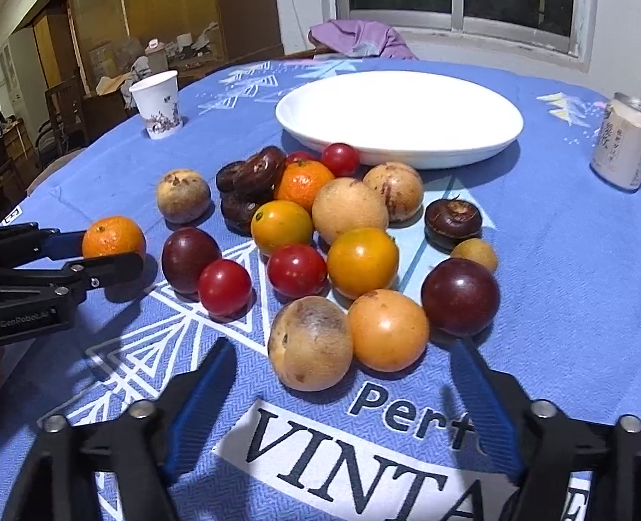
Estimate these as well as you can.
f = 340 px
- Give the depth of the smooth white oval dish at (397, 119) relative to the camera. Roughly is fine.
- 345mm
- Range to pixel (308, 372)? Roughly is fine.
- 126mm
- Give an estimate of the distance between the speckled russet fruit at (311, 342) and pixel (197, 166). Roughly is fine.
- 270mm
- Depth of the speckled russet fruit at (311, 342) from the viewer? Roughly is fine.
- 126mm
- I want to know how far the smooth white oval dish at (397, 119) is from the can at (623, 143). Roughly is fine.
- 248mm
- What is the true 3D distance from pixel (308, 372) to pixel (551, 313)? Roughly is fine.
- 139mm
